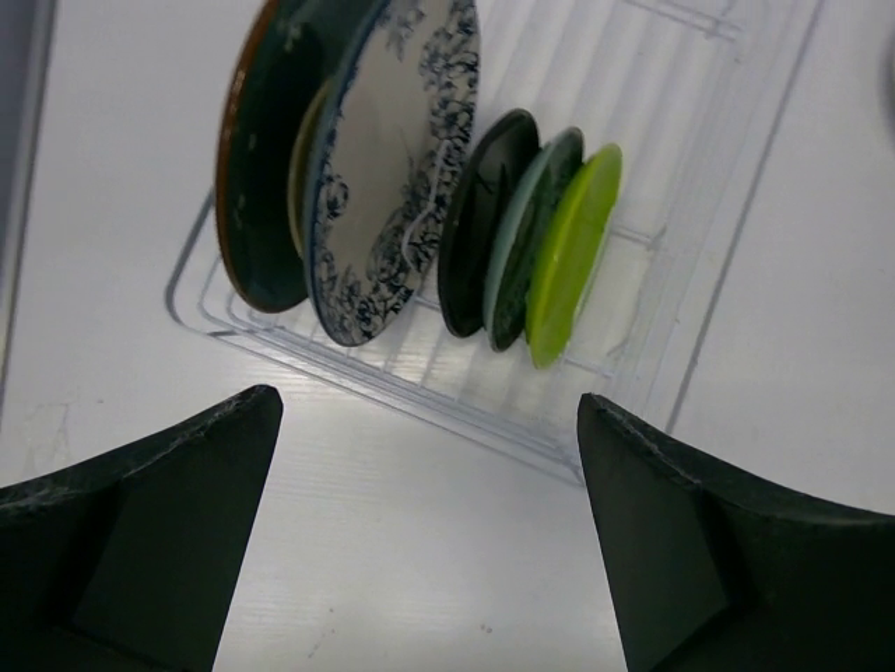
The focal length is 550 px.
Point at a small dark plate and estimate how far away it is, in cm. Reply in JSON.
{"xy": [508, 147], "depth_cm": 31.8}
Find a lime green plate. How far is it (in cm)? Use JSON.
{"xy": [576, 234], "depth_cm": 30.7}
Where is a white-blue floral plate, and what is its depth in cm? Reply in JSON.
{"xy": [396, 125], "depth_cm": 31.8}
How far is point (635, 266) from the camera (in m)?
0.44
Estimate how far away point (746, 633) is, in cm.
6.8
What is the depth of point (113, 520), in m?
0.08
